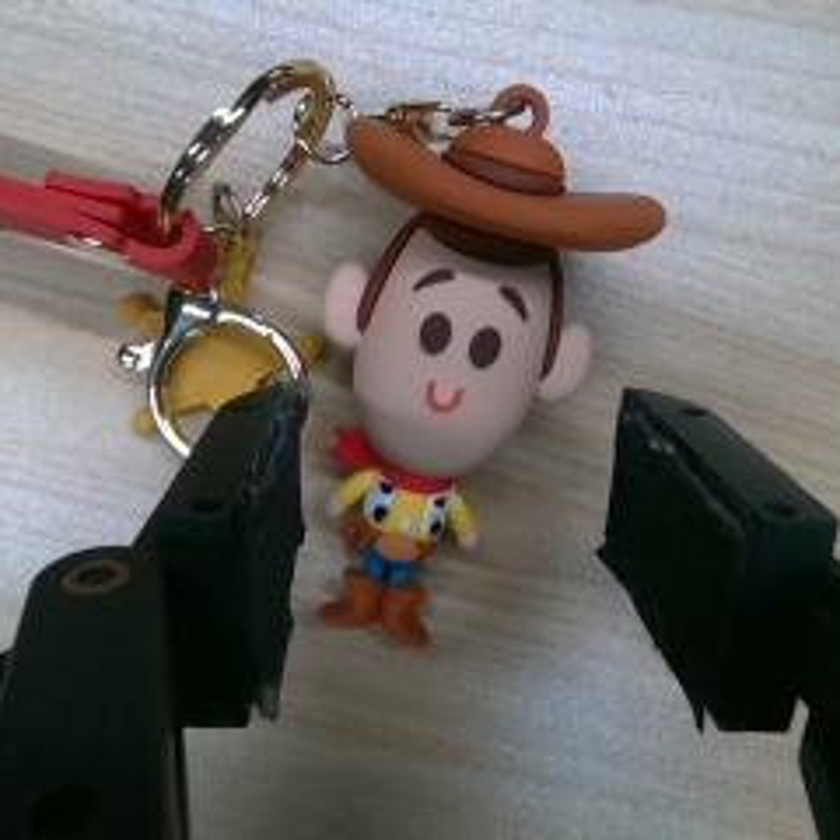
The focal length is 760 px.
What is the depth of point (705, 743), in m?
0.123
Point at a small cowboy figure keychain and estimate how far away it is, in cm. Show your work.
Location: (449, 320)
Opposite edges: (330, 510), (544, 100)
Size in pixels = sqrt((544 - 330)^2 + (510 - 100)^2) = 462 px
Physical size ≈ 5.3 cm
Distance from the camera = focal length * physical size / size in pixels = 760 * 5.3 / 462 = 8.7 cm
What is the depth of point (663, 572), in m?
0.084
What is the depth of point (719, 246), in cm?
11.8
